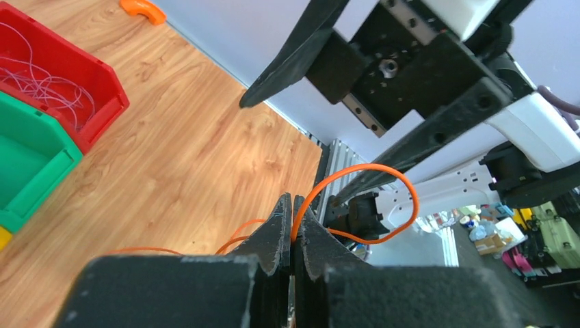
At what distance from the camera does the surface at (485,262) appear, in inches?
Around 125.7 inches
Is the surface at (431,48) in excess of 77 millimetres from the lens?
Yes
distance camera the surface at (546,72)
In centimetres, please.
Around 62.4 centimetres
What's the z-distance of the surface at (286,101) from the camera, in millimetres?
Around 821 millimetres
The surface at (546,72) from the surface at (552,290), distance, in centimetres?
Around 483.3 centimetres
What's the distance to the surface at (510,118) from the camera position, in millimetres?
Around 333 millimetres
